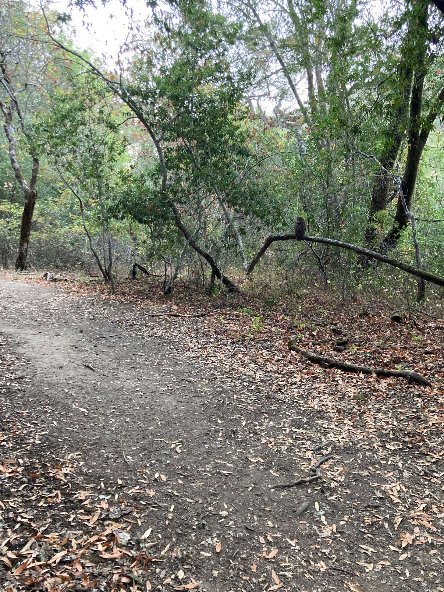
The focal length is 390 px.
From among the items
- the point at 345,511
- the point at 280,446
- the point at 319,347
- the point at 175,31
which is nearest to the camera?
the point at 345,511

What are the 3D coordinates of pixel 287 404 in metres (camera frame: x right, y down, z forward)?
(0.74, 1.22, 4.36)

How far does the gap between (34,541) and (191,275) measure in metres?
8.53

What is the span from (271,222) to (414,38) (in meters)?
4.63

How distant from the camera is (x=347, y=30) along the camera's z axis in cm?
680

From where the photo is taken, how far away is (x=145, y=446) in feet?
11.6

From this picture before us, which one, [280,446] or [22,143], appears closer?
[280,446]

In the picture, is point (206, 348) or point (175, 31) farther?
point (175, 31)

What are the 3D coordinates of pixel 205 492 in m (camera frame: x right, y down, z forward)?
(-0.13, 1.51, 2.96)

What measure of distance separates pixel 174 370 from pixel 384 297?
5161 mm

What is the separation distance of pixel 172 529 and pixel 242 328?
15.3 ft

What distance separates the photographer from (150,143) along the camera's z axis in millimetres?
15360

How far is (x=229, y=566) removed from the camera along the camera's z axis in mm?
2345

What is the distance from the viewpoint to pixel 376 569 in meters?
2.33

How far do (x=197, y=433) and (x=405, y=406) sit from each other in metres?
2.23

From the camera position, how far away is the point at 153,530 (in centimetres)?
258

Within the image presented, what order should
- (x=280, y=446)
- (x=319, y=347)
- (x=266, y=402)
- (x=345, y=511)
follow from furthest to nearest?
1. (x=319, y=347)
2. (x=266, y=402)
3. (x=280, y=446)
4. (x=345, y=511)

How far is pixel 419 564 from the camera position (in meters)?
2.36

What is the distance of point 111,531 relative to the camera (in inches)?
99.2

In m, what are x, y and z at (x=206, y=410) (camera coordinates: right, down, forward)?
(-0.17, 1.26, 4.26)

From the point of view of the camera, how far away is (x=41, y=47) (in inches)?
470

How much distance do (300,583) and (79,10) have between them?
777cm

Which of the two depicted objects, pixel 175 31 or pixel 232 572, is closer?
pixel 232 572
